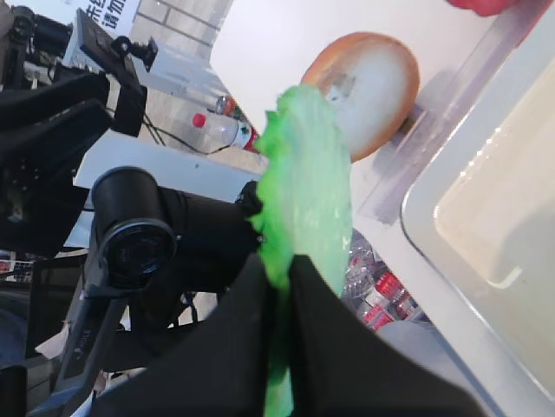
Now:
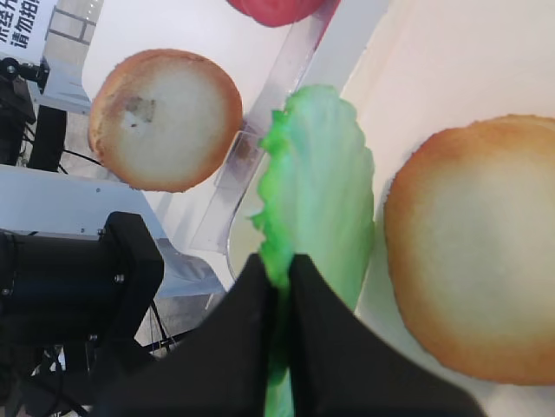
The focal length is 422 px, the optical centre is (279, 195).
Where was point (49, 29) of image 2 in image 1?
[137, 12]
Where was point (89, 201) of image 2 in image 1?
[187, 174]
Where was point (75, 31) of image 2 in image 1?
[159, 15]
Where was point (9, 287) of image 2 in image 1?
[181, 234]
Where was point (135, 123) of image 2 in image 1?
[336, 97]
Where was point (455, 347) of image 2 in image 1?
out of view
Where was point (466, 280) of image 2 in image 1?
out of view
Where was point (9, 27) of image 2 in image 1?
[102, 7]
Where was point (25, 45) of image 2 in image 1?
[115, 26]
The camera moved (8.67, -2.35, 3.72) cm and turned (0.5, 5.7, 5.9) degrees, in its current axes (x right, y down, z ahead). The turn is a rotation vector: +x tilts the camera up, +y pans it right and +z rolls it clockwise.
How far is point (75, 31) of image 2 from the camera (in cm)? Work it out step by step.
In image 1: (159, 15)
Lens distortion: small
Without the rotation = (159, 15) rotated by (-0.5, -5.7, -5.9) degrees = (94, 29)
Parallax in x = 94 - 75 = 19 px
Pixels from centre = 94 - 279 = -185 px
Depth = (focal length * move right - pixels from centre * move ahead) / parallax = (422 * 8.67 - (-185) * 3.72) / 19 = (3658.74 - (-688.2)) / 19 = 4346.94 / 19 = 228.8 cm
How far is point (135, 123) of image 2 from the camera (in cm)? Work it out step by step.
In image 1: (336, 97)
Lens distortion: small
Without the rotation = (336, 97) rotated by (-0.5, -5.7, -5.9) degrees = (284, 98)
Parallax in x = 284 - 135 = 149 px
Pixels from centre = 284 - 279 = 5 px
Depth = (focal length * move right - pixels from centre * move ahead) / parallax = (422 * 8.67 - 5 * 3.72) / 149 = (3658.74 - 18.6) / 149 = 3640.14 / 149 = 24.4 cm
